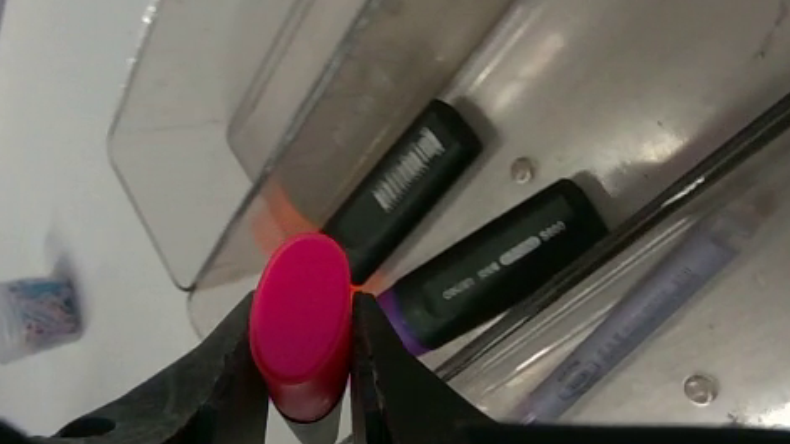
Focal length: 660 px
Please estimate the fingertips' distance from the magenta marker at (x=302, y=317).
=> 0.026m
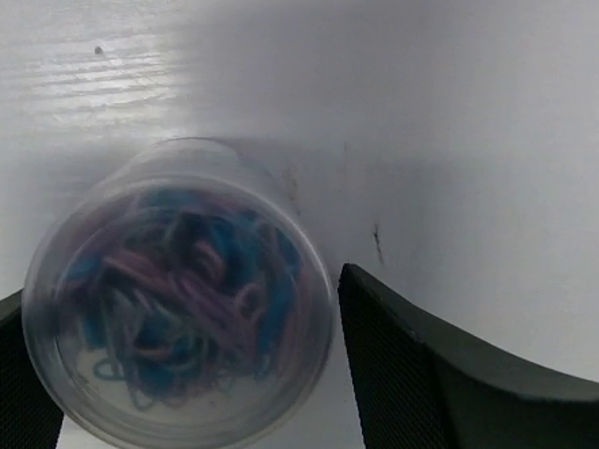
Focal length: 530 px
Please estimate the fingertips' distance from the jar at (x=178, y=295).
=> 0.047m
